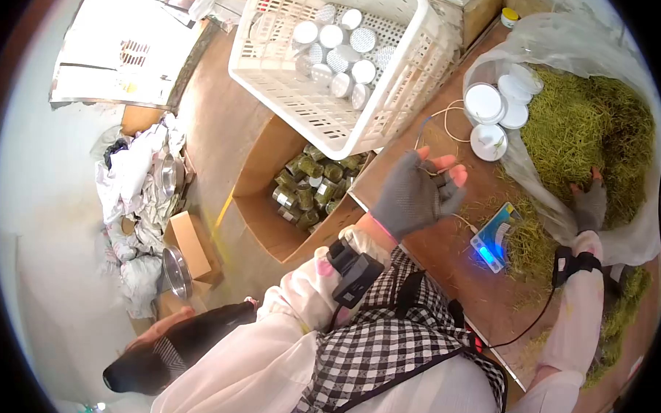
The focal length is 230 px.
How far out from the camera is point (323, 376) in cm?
16.1

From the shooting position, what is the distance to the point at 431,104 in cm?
44.4

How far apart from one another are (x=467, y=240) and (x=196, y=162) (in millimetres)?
2686

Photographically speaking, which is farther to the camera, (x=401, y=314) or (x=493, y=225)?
(x=493, y=225)

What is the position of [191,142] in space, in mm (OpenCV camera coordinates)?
(-1727, -802, 2319)

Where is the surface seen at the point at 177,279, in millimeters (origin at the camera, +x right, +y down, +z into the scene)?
(-1742, 811, 2015)

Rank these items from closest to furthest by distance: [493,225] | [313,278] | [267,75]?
[313,278], [493,225], [267,75]

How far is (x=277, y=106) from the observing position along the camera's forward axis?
48.2 centimetres

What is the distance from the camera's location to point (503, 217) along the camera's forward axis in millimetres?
367

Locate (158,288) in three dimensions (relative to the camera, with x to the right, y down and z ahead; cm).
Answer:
(-391.7, 183.7, 373.8)

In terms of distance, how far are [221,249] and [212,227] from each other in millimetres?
264

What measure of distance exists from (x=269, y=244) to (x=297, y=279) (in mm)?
784

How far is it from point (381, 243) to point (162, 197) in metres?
2.96

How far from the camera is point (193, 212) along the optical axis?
244.1 centimetres

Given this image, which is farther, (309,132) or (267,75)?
(267,75)

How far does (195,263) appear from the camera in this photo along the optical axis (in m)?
1.82

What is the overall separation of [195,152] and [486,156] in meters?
2.71

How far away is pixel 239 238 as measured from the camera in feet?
6.30

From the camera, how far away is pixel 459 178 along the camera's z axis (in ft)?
0.92

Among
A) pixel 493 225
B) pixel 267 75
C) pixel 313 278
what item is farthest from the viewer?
pixel 267 75

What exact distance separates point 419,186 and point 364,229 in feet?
0.33

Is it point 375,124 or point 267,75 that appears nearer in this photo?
point 375,124

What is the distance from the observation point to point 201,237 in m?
2.28
